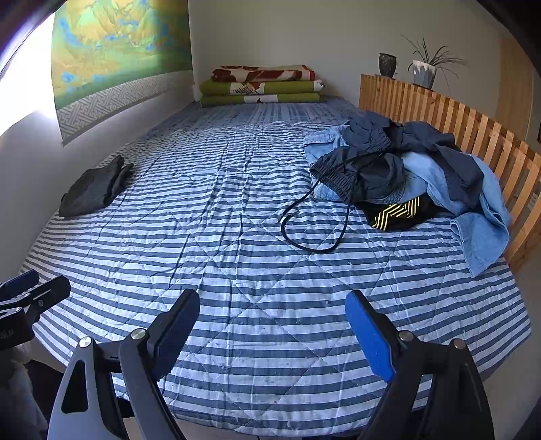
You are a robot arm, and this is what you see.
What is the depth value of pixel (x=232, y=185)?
0.431 meters
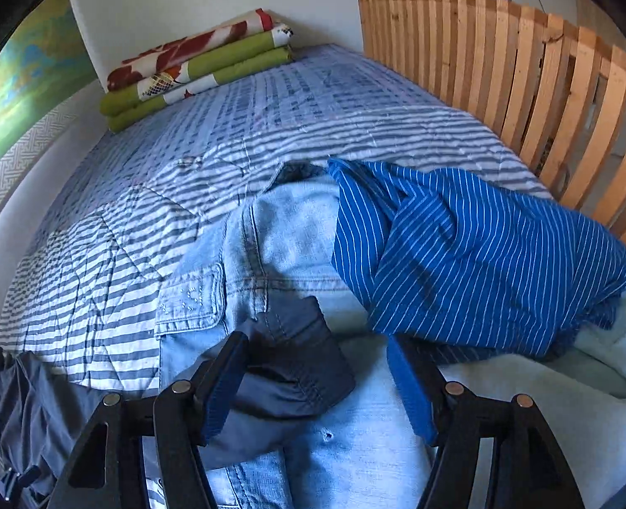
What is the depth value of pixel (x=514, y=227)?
0.125 meters
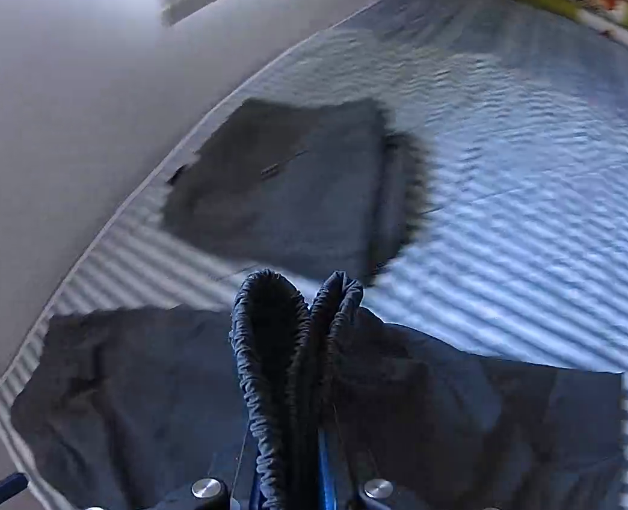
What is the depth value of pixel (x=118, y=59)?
0.423 meters
